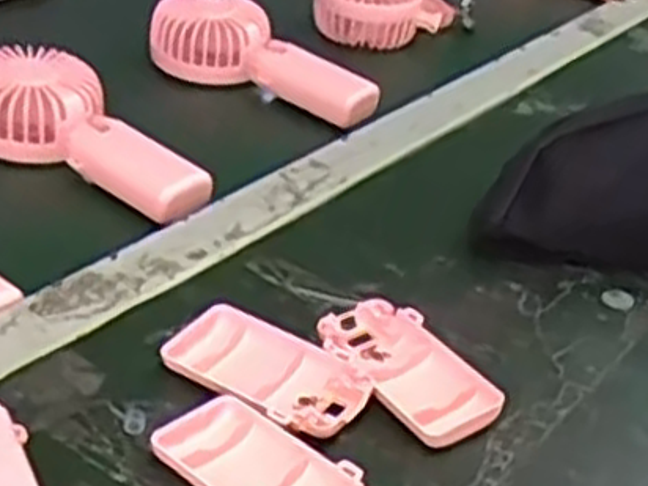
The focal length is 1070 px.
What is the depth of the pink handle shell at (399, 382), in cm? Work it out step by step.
Opposite edges: (349, 309), (478, 432)
Real span: about 8.3 cm
Span in the image = sqrt((478 - 349)^2 + (432 - 309)^2) = 178 px
Depth = focal length * real span / span in the image = 1070 * 8.3 / 178 = 49.9 cm
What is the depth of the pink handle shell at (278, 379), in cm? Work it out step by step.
Opposite edges: (183, 327), (357, 415)
Real span: about 8.9 cm
Span in the image = sqrt((357 - 183)^2 + (415 - 327)^2) = 195 px
Depth = focal length * real span / span in the image = 1070 * 8.9 / 195 = 48.8 cm
